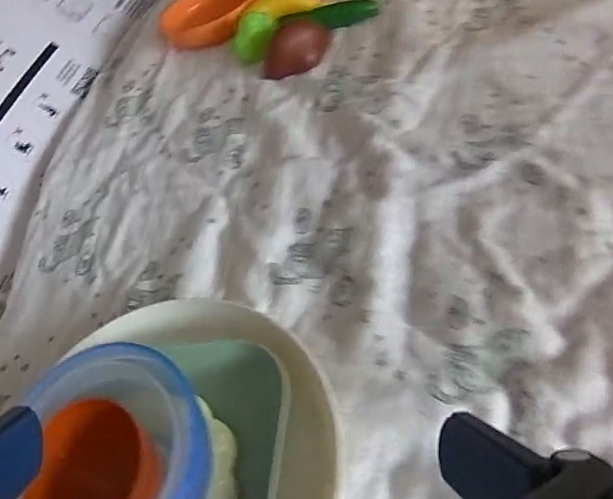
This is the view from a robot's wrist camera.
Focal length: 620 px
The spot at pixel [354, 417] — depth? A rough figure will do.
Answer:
around 257 mm
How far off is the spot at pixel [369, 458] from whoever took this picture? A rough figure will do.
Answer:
around 245 mm
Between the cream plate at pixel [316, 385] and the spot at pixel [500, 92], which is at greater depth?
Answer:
the spot at pixel [500, 92]
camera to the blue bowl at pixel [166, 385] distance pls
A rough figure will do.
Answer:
around 241 mm
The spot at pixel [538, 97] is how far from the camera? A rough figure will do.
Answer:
around 336 mm
